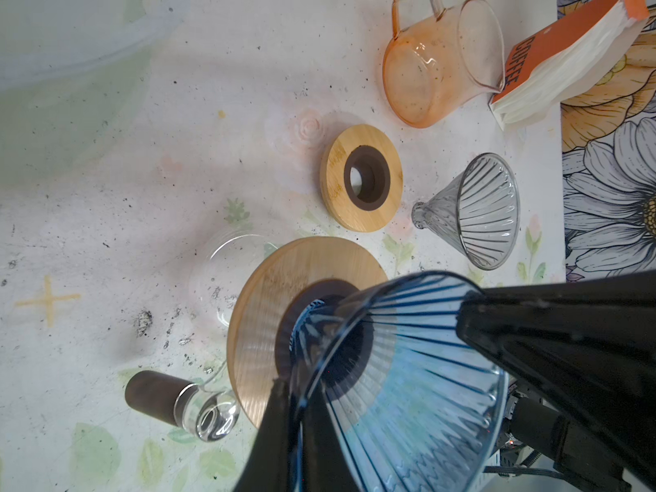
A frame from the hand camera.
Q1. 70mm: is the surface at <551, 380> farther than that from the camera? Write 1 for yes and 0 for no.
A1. 1

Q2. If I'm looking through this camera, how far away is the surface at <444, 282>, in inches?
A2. The camera is 4.8in from the surface at <444, 282>.

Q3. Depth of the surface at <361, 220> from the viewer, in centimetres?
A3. That's 27.9cm.

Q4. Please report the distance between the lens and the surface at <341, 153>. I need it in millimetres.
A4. Approximately 262mm.

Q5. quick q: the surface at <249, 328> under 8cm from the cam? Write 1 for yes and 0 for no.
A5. 0

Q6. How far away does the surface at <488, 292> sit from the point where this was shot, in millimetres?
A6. Roughly 115mm from the viewpoint.

